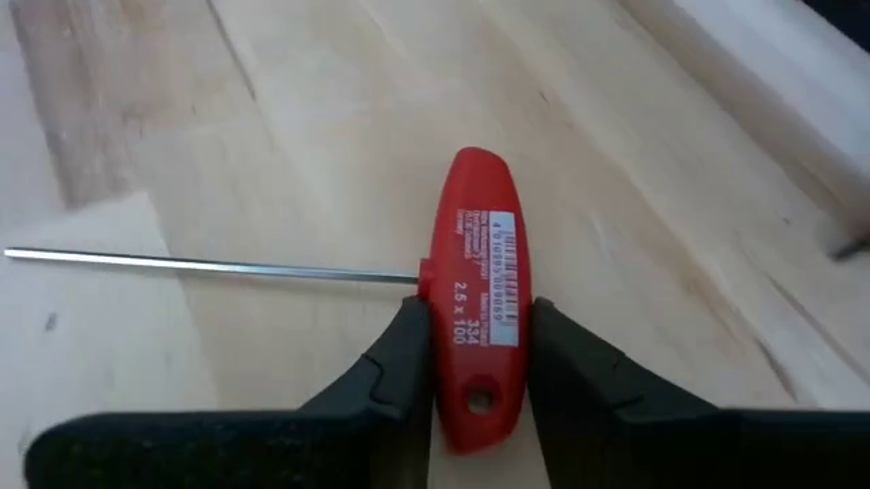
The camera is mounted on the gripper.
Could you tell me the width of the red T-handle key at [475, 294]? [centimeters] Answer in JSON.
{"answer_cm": 2.1}

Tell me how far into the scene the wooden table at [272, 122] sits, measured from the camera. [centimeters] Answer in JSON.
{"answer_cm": 11.3}

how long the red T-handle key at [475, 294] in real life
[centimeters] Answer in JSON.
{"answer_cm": 6.6}

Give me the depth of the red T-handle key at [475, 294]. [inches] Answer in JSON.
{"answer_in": 3.5}

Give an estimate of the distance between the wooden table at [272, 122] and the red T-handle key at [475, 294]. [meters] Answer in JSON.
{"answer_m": 0.070}

